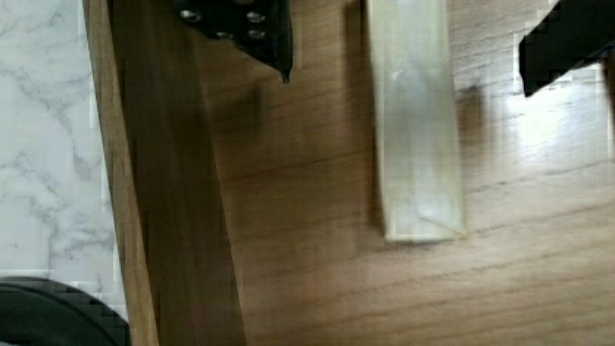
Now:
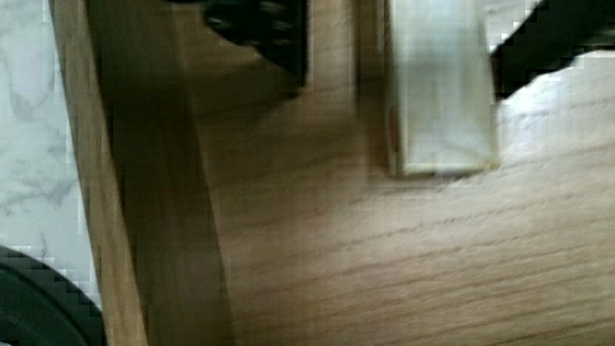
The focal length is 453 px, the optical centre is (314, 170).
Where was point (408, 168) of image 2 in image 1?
[388, 238]
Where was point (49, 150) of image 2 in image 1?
[104, 204]
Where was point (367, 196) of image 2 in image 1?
[363, 253]
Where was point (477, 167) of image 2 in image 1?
[448, 238]
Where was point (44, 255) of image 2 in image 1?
[100, 291]
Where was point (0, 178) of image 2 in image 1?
[65, 228]
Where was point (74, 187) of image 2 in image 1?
hidden
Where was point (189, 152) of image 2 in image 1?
[210, 217]
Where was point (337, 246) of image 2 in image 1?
[337, 296]
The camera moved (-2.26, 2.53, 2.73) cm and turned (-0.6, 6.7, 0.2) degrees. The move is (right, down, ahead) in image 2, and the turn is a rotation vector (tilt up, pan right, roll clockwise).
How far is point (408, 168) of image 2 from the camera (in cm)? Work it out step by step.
Match in image 1: (388, 238)
Lens distortion: small
Without the rotation = (388, 238) rotated by (0.6, -6.7, -0.2) degrees = (335, 232)
Parallax in x = 335 - 408 = -73 px
Pixels from centre = 335 - 314 = 21 px
Depth = (focal length × move right - pixels from centre × move ahead) / parallax = (453 × (-2.26) - 21 × 2.73) / (-73) = (-1023.78 - 57.33) / (-73) = -1081.11 / (-73) = 14.8 cm
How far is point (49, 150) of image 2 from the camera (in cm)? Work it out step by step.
Match in image 1: (104, 204)
Lens distortion: small
Without the rotation = (104, 204) rotated by (0.6, -6.7, -0.2) degrees = (36, 202)
Parallax in y = 202 - 150 = 52 px
Pixels from centre = 202 - 170 = 32 px
Depth = (focal length × move down - pixels from centre × move ahead) / parallax = (453 × 2.53 - 32 × 2.73) / 52 = (1146.09 - 87.36) / 52 = 1058.73 / 52 = 20.4 cm
